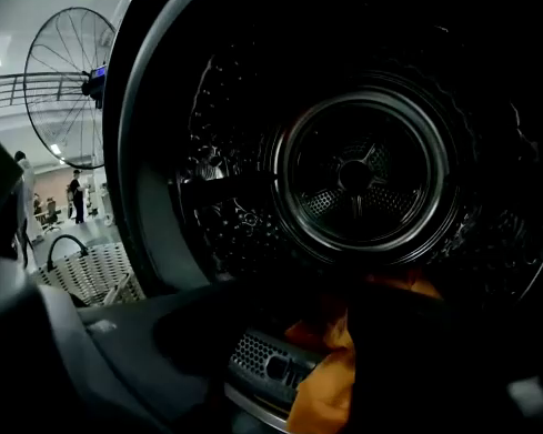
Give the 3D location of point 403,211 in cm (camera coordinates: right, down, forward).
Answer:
(36.3, -0.8, 37.9)

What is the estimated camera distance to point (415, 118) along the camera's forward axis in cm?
28.2

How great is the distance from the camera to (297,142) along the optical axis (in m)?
0.486

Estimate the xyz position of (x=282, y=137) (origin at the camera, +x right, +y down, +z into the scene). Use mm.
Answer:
(31, -250, 489)

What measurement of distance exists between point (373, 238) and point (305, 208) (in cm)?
23.6

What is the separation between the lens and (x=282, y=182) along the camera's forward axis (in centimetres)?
54.4

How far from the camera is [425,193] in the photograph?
32.7 cm

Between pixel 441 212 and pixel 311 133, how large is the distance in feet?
1.407

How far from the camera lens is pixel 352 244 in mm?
488

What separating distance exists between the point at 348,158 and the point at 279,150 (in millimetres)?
217

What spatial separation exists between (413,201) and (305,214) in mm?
331

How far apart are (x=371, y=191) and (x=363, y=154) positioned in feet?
0.354

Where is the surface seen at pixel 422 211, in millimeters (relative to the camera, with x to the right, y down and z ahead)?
(398, -6, 340)

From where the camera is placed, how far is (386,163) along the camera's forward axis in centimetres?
37.4

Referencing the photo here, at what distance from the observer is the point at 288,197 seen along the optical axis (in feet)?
1.811

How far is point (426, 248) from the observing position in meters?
0.334

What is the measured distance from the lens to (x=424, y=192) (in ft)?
1.080
